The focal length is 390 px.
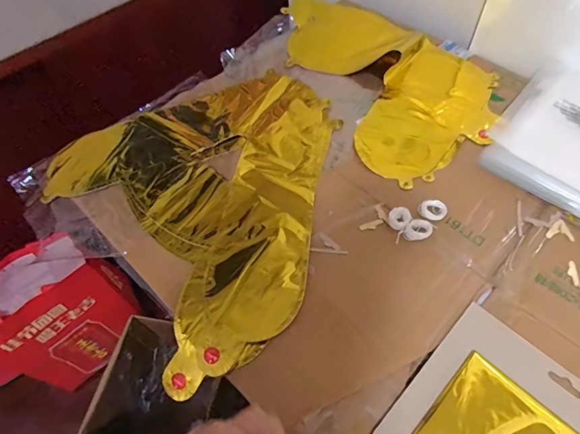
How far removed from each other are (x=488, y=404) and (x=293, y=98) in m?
0.430

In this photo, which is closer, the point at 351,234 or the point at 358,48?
the point at 351,234

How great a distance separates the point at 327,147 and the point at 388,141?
0.259 ft

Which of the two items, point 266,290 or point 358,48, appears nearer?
point 266,290

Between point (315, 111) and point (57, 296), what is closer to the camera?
point (315, 111)

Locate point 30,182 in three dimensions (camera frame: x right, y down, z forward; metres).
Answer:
(-0.368, -0.049, 0.546)

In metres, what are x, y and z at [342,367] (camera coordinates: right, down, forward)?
(0.049, 0.140, 0.359)

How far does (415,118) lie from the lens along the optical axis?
0.519 meters

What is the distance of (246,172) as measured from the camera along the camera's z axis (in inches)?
18.85

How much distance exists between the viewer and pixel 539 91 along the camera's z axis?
1.664 feet

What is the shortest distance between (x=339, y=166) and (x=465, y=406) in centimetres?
28.8

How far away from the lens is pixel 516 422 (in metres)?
0.316

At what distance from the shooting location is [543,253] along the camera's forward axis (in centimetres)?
40.8

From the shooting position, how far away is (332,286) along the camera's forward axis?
1.313 feet

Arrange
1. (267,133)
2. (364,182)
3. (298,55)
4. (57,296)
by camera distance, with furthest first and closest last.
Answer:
(57,296) → (298,55) → (267,133) → (364,182)

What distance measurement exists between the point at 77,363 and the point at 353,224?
937 mm

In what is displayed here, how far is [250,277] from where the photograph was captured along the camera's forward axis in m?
0.405

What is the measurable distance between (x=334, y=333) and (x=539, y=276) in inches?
8.66

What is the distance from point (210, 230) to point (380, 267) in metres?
0.196

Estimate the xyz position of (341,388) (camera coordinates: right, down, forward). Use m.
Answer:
(0.047, 0.156, 0.350)

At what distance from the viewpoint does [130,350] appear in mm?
867

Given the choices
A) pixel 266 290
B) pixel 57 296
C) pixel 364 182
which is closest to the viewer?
pixel 266 290

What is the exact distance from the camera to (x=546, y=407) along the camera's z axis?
32.4 centimetres
